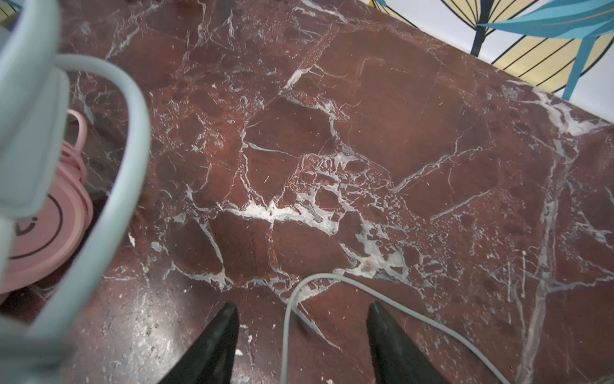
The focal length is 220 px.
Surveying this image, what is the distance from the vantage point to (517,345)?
16.6 cm

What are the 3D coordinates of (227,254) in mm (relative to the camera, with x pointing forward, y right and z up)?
(203, -69, -59)

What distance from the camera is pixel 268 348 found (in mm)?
176

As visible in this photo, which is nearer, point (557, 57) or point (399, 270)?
point (399, 270)

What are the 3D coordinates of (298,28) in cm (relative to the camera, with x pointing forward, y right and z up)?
(30.3, -0.4, 21.0)

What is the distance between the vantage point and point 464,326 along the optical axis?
0.172 meters

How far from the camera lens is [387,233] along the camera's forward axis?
0.658 ft

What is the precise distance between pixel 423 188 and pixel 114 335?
1.009ft

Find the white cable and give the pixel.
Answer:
(332, 276)

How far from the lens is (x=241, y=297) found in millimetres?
190

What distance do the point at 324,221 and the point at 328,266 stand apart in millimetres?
38

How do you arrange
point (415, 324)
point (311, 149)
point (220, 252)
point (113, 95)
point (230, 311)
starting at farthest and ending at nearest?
point (113, 95), point (311, 149), point (220, 252), point (415, 324), point (230, 311)

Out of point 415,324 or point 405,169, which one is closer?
point 415,324

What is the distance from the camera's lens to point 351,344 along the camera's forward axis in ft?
0.568

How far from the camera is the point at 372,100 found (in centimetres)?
25.3

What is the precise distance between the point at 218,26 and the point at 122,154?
213 mm

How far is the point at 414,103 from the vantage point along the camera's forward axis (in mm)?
247

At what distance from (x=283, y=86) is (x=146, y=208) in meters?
0.201
